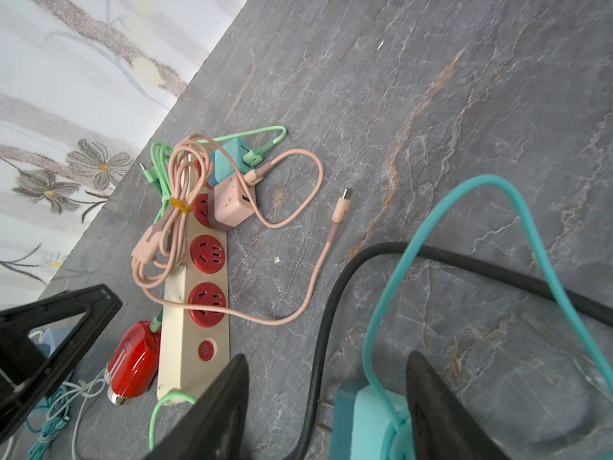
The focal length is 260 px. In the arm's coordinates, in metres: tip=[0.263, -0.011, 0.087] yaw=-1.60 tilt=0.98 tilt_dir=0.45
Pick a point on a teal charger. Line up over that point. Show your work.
Teal charger: pixel (367, 421)
Spot straight below the gripper: (397, 355)
Gap right in the image ≈ -0.009 m
Gap up in the image ≈ -0.027 m
Image right, in the arm's axes = (cos(yaw), sin(yaw)) = (cos(-1.60), sin(-1.60)) = (-0.029, -1.000)
Image up, in the arm's axes = (-sin(yaw), cos(yaw)) = (1.000, -0.029)
Move = gap right * image right + gap up * image up = -0.009 * (-0.029, -1.000) + (-0.027) * (1.000, -0.029) = (-0.027, 0.010) m
Target = tip + move = (0.263, -0.011) + (-0.027, 0.010) = (0.236, -0.001) m
Length of the move = sqrt((-0.027)^2 + 0.010^2) = 0.029 m
Lined up to begin with (within 0.02 m)? 0.029 >= 0.02, so no
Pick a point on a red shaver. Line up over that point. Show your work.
Red shaver: pixel (134, 360)
Spot straight below the gripper: (397, 355)
Gap right in the image ≈ -0.264 m
Gap up in the image ≈ -0.017 m
Image right, in the arm's axes = (cos(yaw), sin(yaw)) = (cos(-1.60), sin(-1.60)) = (-0.029, -1.000)
Image up, in the arm's axes = (-sin(yaw), cos(yaw)) = (1.000, -0.029)
Move = gap right * image right + gap up * image up = -0.264 * (-0.029, -1.000) + (-0.017) * (1.000, -0.029) = (-0.009, 0.264) m
Target = tip + move = (0.263, -0.011) + (-0.009, 0.264) = (0.254, 0.253) m
Length of the move = sqrt((-0.009)^2 + 0.264^2) = 0.264 m
Lined up to begin with (within 0.02 m)? 0.264 >= 0.02, so no
